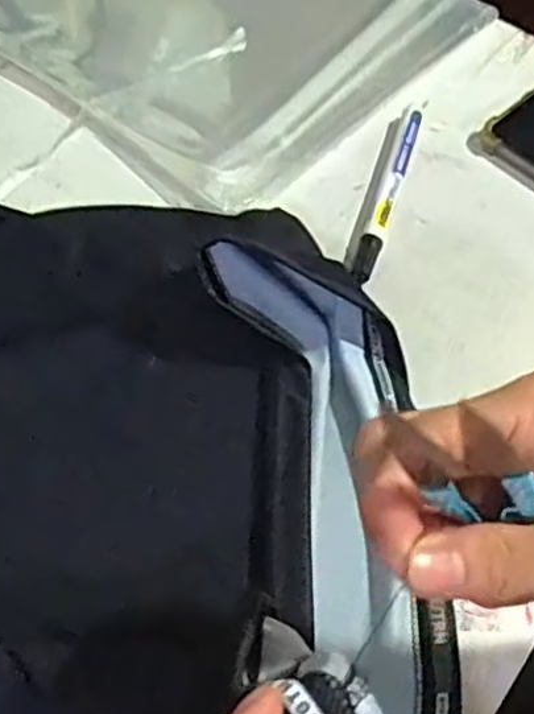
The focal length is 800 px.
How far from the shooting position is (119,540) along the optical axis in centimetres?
40.2

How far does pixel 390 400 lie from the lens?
43.2 centimetres

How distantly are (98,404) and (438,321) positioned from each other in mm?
197

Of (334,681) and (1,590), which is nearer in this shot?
(334,681)

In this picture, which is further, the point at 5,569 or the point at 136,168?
the point at 136,168

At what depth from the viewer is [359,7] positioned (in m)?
0.690

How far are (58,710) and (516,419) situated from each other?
23.0cm

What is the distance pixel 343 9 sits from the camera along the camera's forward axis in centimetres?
70.4

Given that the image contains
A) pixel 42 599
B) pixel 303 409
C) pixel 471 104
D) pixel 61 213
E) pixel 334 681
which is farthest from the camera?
pixel 471 104

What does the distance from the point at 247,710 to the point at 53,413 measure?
29.3 centimetres

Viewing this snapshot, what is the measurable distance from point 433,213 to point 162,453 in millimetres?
226

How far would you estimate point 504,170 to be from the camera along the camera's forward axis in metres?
0.525

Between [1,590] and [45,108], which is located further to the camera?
[45,108]

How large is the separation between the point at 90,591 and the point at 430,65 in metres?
0.411

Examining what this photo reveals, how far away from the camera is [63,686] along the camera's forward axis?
324 mm

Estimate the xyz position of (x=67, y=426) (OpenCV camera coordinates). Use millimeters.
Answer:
(-109, 39, 443)

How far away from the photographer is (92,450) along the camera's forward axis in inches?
17.13

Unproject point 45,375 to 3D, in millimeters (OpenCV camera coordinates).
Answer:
(-124, 12, 458)

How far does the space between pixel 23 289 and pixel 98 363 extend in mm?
67

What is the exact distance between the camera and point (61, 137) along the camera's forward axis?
1.819ft

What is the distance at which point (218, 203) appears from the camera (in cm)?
50.7

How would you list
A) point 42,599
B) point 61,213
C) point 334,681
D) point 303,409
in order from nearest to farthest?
point 334,681 → point 42,599 → point 303,409 → point 61,213

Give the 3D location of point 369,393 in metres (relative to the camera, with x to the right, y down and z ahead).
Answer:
(0.056, 0.021, 0.435)
